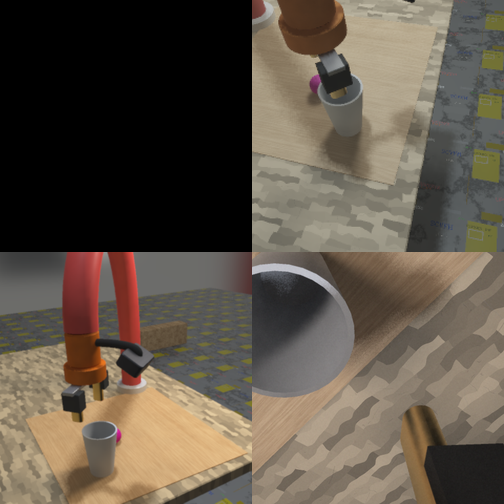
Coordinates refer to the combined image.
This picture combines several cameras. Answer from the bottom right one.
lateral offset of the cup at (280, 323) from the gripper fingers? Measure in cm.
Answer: 1.7 centimeters to the left
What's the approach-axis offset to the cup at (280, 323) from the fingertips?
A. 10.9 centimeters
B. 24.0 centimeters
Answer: A
